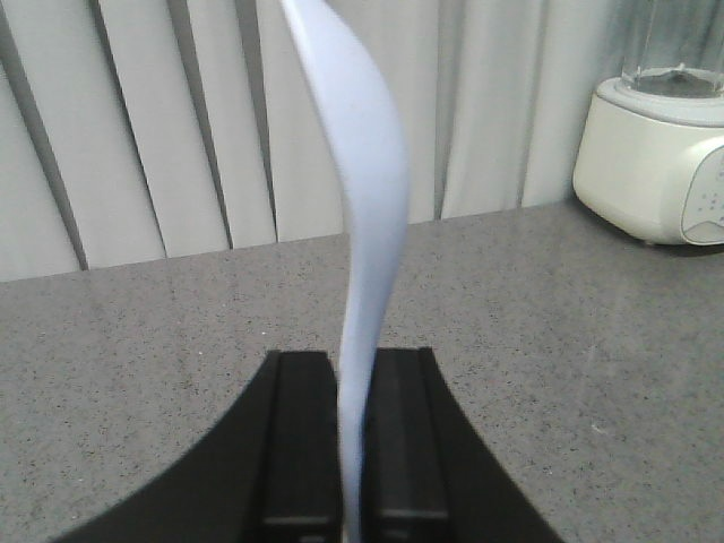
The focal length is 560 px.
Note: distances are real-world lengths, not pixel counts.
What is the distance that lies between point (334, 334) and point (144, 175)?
300 mm

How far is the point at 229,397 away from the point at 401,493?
1.528ft

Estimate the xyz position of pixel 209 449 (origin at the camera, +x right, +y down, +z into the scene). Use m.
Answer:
(-0.020, 0.028, 0.080)

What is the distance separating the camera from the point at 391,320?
60.0 cm

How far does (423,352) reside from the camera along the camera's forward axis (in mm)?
112

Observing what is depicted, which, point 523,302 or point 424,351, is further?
point 523,302

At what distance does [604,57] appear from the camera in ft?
2.36

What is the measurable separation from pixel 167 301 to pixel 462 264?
355 mm

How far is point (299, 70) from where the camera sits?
0.64 m

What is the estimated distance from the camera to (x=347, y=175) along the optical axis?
95mm

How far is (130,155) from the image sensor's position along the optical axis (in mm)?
647

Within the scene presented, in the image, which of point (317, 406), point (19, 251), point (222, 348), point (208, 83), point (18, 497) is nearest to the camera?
point (317, 406)

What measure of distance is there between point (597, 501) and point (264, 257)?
460 millimetres

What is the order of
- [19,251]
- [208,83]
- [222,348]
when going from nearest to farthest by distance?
[222,348], [208,83], [19,251]

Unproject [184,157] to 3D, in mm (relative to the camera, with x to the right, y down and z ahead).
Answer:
(-195, -107, 663)

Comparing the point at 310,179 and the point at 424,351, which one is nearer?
the point at 424,351

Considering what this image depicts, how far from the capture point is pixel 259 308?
63.2 centimetres

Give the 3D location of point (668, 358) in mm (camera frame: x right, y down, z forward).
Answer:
(305, 105, 543)

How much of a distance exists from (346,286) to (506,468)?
283 millimetres

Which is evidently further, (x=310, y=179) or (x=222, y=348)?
(x=310, y=179)

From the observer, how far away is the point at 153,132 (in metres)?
0.64

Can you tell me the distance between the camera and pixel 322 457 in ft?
0.28

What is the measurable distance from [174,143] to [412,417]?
61.5 centimetres
